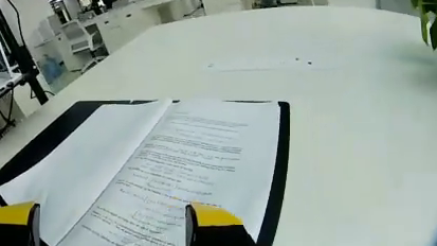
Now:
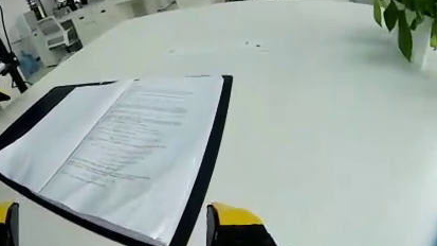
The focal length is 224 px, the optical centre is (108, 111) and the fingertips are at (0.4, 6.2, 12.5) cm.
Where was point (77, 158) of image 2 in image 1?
[103, 209]
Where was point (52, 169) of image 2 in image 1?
[71, 218]
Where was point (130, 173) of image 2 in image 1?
[173, 240]
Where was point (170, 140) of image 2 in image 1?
[224, 193]
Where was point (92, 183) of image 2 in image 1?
out of view
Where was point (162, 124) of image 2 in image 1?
[212, 169]
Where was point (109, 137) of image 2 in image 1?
[145, 183]
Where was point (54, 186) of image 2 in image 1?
[73, 244]
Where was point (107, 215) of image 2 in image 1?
out of view
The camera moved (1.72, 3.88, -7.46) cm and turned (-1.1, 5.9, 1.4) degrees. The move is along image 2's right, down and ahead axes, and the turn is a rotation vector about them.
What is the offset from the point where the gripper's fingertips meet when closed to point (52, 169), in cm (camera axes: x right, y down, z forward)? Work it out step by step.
In image 1: (71, 218)
Lens distortion: too large to triangulate
Depth ≈ 31.5 cm
Right of the camera ≈ -8.2 cm
Down from the camera ≈ 8.5 cm
From the fingertips = (right, down, depth) − fingertips = (-8.2, 8.5, 31.5) − (0.4, 6.2, 12.5) = (-8.6, 2.3, 19.0) cm
Is that point where the fingertips would close? no
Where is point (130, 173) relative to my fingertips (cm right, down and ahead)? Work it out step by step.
In image 1: (173, 240)
Lens distortion: too large to triangulate
Depth ≈ 25.4 cm
Right of the camera ≈ 2.6 cm
Down from the camera ≈ 7.2 cm
From the fingertips = (right, down, depth) − fingertips = (2.6, 7.2, 25.4) − (0.4, 6.2, 12.5) = (2.2, 1.0, 12.9) cm
Is that point where the fingertips would close? no
